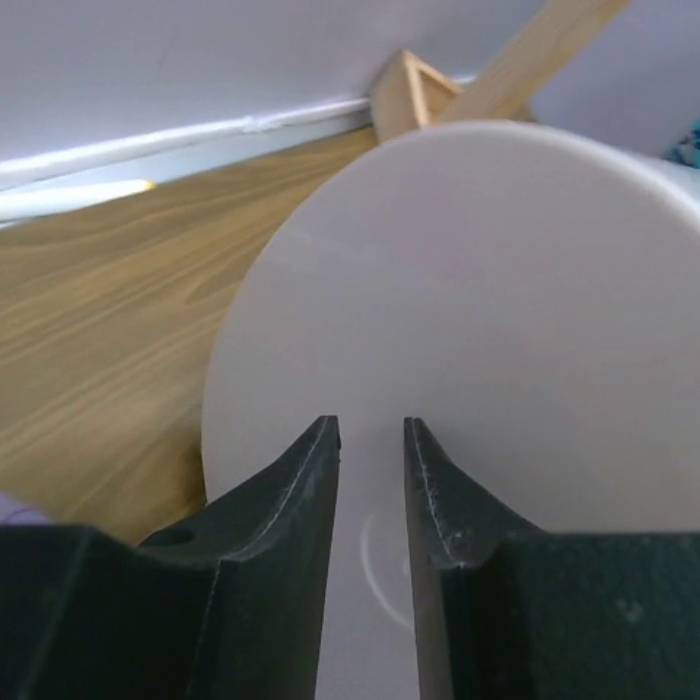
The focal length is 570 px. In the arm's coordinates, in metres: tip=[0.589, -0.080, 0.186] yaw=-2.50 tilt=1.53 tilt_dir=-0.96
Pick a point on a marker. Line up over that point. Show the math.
Marker: at (0, 207)
Going straight down, the gripper lands at: (172, 570)
Offset right in the image ≈ -0.125 m
Offset up in the image ≈ 0.156 m
Image right, in the arm's axes = (cos(yaw), sin(yaw)) = (cos(-2.50), sin(-2.50)) = (-0.801, -0.598)
Image up, in the arm's axes = (-sin(yaw), cos(yaw)) = (0.598, -0.801)
Move = offset right × image right + offset up × image up = -0.125 × (-0.801, -0.598) + 0.156 × (0.598, -0.801) = (0.193, -0.050) m
Target = tip + move = (0.589, -0.080) + (0.193, -0.050) = (0.782, -0.130) m
Distance to move = √(0.193² + (-0.050)²) = 0.199 m
Lined up before the move (within 0.02 m)? 0.199 ≥ 0.02, so no
